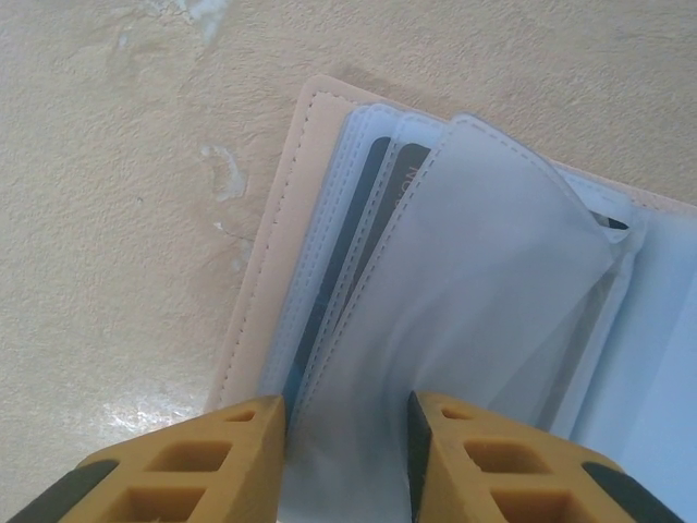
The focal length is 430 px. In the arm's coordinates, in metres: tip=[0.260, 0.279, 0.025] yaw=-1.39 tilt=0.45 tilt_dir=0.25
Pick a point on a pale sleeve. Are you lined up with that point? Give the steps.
Pale sleeve: pixel (490, 251)
Going straight down, the gripper lands at: (349, 412)
Gap right in the image ≈ 0.030 m
Gap up in the image ≈ 0.036 m
Image right, in the arm's axes = (cos(yaw), sin(yaw)) = (cos(-1.39), sin(-1.39)) = (0.180, -0.984)
Image up, in the arm's axes = (-sin(yaw), cos(yaw)) = (0.984, 0.180)
Move = gap right · image right + gap up · image up = 0.030 · (0.180, -0.984) + 0.036 · (0.984, 0.180) = (0.041, -0.023) m
New position = tip + move = (0.260, 0.279) + (0.041, -0.023) = (0.301, 0.256) m
Length of the move = √(0.041² + (-0.023)²) = 0.047 m
Lined up (within 0.02 m)? 0.047 ≥ 0.02, so no
